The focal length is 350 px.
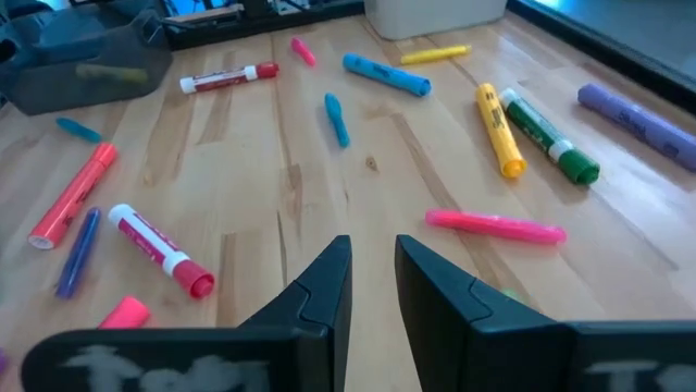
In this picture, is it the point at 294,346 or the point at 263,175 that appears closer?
the point at 294,346

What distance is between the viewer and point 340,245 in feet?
0.318

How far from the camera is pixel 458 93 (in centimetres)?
37.2

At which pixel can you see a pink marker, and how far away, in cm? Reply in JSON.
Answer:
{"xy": [495, 227], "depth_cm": 23.6}

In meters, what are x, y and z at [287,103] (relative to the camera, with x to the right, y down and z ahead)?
(-0.064, -0.099, 0.397)

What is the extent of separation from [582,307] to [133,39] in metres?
0.504

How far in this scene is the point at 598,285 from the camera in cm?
20.7

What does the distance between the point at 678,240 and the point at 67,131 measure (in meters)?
0.576

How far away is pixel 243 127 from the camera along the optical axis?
372mm

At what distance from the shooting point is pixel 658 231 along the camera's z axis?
22.8 cm

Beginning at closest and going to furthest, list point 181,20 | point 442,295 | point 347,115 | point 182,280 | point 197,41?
point 442,295 → point 182,280 → point 347,115 → point 197,41 → point 181,20

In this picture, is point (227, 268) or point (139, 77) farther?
point (139, 77)

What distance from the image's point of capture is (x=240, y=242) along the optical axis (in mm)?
262

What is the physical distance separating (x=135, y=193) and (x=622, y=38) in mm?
530

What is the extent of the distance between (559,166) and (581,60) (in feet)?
0.651

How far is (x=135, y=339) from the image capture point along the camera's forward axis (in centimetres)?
3.5

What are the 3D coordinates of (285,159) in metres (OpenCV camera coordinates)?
(-0.055, -0.031, 0.326)

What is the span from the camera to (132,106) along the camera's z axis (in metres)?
0.440
